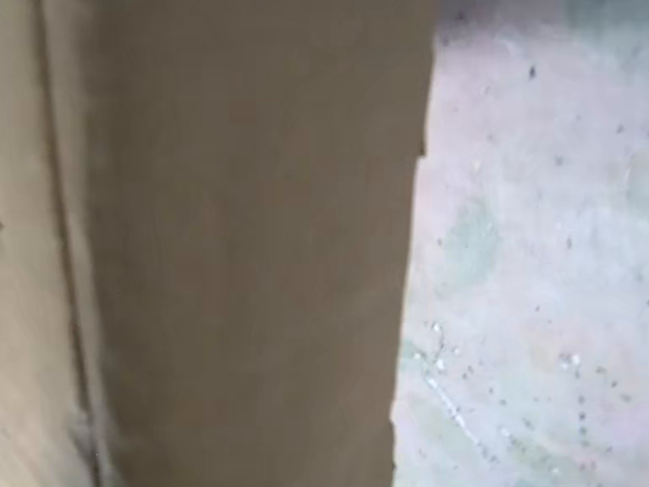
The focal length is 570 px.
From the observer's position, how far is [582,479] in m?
0.225

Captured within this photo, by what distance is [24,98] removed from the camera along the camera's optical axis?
50 mm

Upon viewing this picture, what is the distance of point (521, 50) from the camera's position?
171mm

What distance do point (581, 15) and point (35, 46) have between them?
14.4cm

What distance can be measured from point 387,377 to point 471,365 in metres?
0.147

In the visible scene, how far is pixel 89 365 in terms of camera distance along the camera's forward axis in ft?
0.183

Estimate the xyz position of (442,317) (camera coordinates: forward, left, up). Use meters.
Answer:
(0.232, -0.041, -0.027)

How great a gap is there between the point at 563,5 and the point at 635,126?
0.107ft

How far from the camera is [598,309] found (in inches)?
7.54

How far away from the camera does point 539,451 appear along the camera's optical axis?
23.2cm

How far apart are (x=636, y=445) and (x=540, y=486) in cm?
4.8

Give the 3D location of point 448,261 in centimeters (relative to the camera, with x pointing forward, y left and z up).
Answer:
(21.8, -4.0, -0.7)

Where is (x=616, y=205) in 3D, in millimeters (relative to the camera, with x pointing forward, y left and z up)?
(174, -73, 9)

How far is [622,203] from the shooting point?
174mm

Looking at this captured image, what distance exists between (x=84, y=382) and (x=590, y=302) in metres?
0.168

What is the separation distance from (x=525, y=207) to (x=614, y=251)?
0.025m

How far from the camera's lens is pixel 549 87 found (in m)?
0.171

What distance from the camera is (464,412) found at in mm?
249
